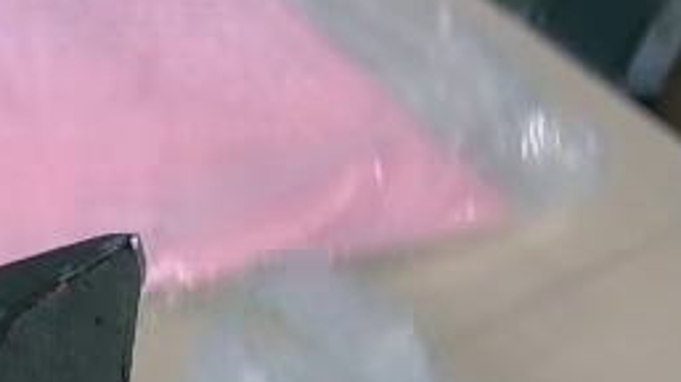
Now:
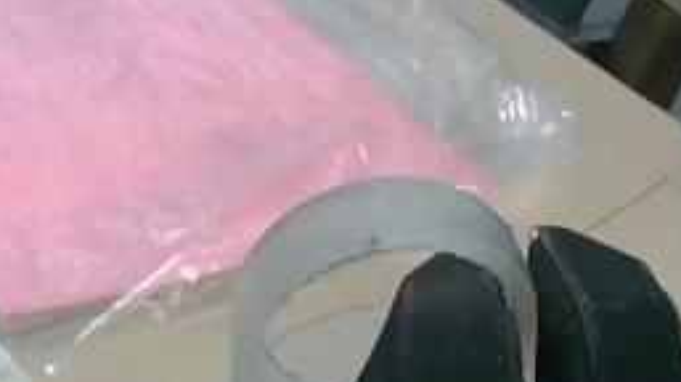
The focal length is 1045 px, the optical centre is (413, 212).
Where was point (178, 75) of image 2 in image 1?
[195, 86]
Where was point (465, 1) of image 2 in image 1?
[497, 33]
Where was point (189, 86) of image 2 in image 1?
[204, 96]
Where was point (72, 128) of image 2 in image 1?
[81, 128]
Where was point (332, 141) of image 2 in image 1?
[346, 159]
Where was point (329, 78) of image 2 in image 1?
[349, 98]
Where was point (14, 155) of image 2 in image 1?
[19, 149]
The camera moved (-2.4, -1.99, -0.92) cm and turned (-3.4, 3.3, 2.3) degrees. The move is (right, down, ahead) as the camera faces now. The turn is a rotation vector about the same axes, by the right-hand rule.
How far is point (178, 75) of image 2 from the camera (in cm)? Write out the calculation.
Match in image 1: (195, 86)
Lens distortion: small
Without the rotation = (195, 86) rotated by (3.4, -3.3, -2.3) degrees = (123, 31)
Parallax in x = 123 - 178 = -55 px
Pixels from centre = 123 - 413 = -290 px
Depth = (focal length · move right - pixels from centre · move ahead) / parallax = (1045 · (-2.4) - (-290) · (-0.92)) / (-55) = (-2508 - 266.8) / (-55) = -2774.8 / (-55) = 50.5 cm
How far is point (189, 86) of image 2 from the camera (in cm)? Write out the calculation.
Match in image 1: (204, 96)
Lens distortion: small
Without the rotation = (204, 96) rotated by (3.4, -3.3, -2.3) degrees = (133, 41)
Parallax in x = 133 - 189 = -56 px
Pixels from centre = 133 - 413 = -280 px
Depth = (focal length · move right - pixels from centre · move ahead) / parallax = (1045 · (-2.4) - (-280) · (-0.92)) / (-56) = (-2508 - 257.6) / (-56) = -2765.6 / (-56) = 49.4 cm
